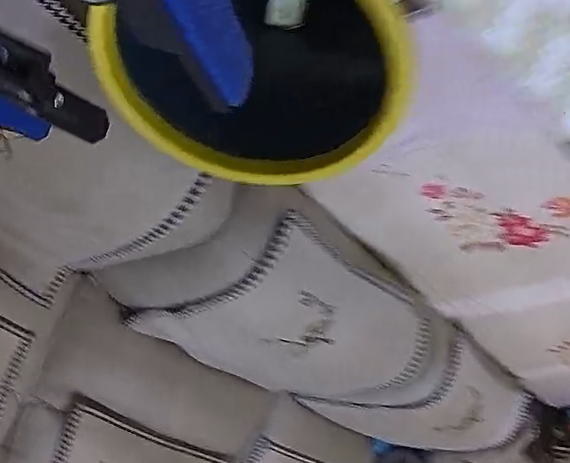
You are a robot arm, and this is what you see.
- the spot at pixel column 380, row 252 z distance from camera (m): 1.364
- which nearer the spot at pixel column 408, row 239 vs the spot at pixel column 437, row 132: spot at pixel column 437, row 132
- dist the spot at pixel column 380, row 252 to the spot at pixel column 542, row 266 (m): 0.420
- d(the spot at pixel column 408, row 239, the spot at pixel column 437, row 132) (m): 0.371
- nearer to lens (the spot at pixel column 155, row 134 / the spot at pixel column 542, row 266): spot at pixel column 155, row 134
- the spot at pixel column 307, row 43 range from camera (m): 0.498
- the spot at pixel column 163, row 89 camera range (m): 0.442
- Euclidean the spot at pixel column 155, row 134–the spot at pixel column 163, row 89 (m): 0.039
